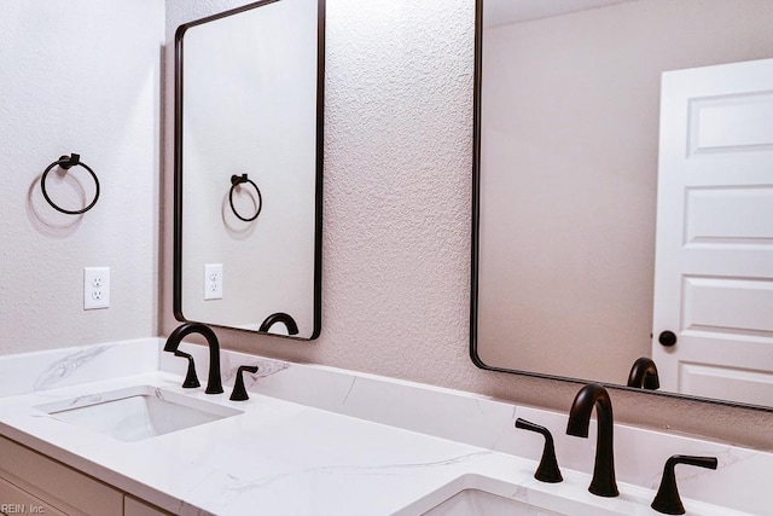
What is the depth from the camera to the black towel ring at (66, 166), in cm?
167.1
